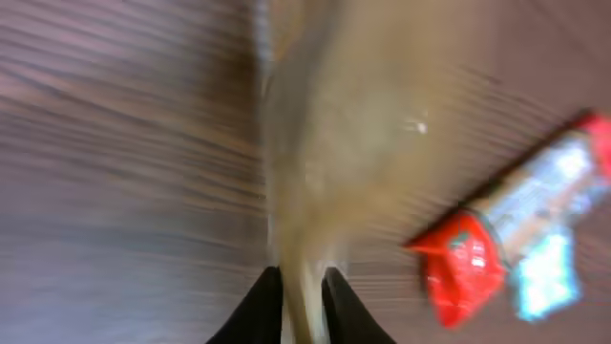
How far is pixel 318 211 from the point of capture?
23.7 cm

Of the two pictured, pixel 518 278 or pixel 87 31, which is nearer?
pixel 87 31

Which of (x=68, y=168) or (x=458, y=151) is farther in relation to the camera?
(x=458, y=151)

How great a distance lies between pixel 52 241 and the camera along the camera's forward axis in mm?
173

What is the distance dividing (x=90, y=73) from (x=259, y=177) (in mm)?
114

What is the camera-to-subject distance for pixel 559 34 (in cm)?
31.5

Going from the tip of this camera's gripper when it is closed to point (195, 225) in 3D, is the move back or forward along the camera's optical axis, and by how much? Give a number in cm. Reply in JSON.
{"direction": "forward", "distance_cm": 10.7}

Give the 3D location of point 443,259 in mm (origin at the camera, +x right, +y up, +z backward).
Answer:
(122, -77, -267)

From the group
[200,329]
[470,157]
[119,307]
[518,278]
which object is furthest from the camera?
[518,278]

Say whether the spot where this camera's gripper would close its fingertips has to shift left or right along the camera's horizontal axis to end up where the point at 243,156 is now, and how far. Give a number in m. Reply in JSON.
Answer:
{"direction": "left", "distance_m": 0.039}

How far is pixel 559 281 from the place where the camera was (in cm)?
37.1

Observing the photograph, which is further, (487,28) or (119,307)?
(487,28)

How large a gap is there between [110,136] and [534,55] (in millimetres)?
376

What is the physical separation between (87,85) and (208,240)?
0.377ft

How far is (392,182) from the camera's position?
260 millimetres

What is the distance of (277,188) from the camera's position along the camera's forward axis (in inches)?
8.70

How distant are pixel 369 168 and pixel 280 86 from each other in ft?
0.32

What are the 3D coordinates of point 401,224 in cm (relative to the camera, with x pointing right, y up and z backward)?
(8.6, -4.7, -27.1)

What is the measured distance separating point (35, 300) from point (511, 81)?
0.41 m

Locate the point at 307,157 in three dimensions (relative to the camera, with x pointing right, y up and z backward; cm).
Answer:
(0.4, 1.0, -22.7)

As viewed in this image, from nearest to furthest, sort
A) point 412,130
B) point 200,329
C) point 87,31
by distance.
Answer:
point 87,31
point 200,329
point 412,130

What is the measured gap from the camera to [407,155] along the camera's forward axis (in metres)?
0.26

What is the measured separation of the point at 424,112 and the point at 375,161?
2.44 inches

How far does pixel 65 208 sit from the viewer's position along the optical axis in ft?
0.57

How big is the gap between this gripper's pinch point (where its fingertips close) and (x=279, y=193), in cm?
12.9

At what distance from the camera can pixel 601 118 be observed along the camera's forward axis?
13.97 inches

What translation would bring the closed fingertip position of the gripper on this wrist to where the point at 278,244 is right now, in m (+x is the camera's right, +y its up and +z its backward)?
(-0.018, -0.019, -0.133)
